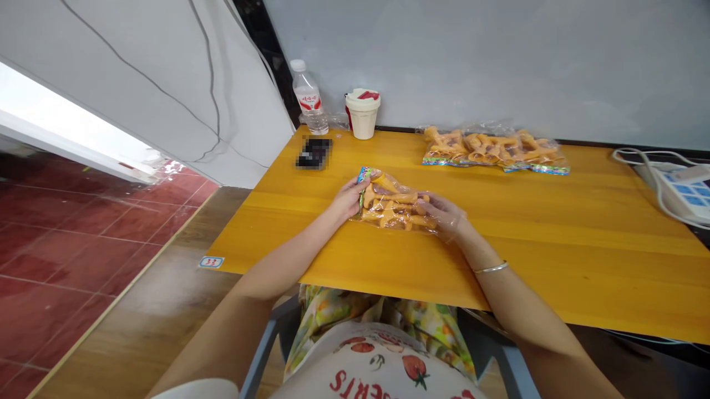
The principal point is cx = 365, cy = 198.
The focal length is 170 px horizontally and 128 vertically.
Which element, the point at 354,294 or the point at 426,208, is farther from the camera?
the point at 354,294

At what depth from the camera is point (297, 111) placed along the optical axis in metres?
0.575

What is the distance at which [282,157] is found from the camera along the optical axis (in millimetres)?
503

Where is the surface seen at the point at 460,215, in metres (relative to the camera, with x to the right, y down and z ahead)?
(0.169, 0.040, 0.311)

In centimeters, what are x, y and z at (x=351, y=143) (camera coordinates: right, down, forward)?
(-4.3, -22.8, 55.3)

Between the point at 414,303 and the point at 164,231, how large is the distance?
181.4 centimetres

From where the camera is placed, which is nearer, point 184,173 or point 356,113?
point 356,113

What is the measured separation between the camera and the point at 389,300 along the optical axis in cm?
50.1

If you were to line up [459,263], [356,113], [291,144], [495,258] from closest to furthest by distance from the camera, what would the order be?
[495,258]
[459,263]
[356,113]
[291,144]

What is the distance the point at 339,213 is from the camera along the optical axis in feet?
1.124

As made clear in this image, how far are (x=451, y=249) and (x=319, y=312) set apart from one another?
40.0cm

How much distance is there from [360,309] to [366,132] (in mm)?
646

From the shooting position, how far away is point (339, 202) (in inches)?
13.54

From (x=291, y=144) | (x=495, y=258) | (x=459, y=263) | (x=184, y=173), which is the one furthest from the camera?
(x=184, y=173)

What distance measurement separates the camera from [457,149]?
1.553ft

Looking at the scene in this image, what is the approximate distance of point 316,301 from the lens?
1.560ft

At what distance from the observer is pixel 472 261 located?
12.12 inches

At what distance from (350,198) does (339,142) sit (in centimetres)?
30.9

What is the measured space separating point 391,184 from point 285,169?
29.1cm

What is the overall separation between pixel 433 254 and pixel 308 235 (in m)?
0.236

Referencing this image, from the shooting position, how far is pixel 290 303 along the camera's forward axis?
0.542 meters

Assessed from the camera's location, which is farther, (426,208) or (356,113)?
(356,113)

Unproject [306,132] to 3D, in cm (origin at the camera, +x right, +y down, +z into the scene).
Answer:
(-19.2, -28.0, 56.7)
